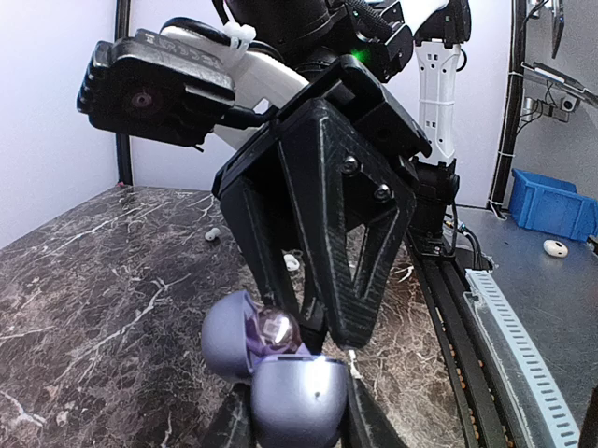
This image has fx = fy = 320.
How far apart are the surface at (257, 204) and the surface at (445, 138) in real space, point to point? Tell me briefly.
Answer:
Straight line: 41.8 centimetres.
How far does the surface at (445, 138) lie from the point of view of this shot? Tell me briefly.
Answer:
Around 44.3 centimetres.
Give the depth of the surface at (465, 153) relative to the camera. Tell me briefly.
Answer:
Roughly 69.9 centimetres from the viewpoint.
